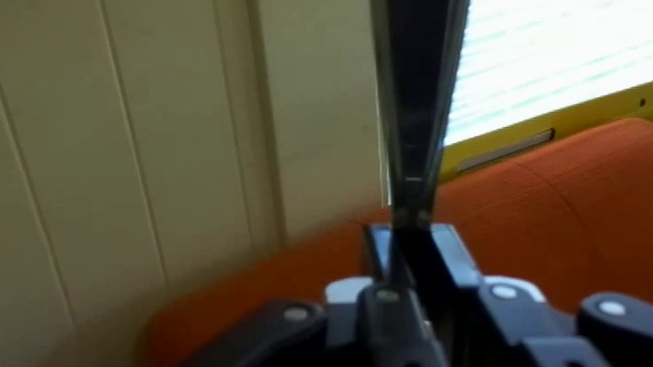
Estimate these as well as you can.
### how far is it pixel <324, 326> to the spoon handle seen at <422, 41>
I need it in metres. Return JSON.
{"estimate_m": 0.067}

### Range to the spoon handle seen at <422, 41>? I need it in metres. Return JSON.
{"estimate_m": 0.146}

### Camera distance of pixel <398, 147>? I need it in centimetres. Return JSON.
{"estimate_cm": 15.1}

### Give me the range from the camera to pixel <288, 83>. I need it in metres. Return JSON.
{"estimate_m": 0.561}

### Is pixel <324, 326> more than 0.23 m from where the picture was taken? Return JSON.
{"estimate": false}

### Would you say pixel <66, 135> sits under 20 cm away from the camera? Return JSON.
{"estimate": false}

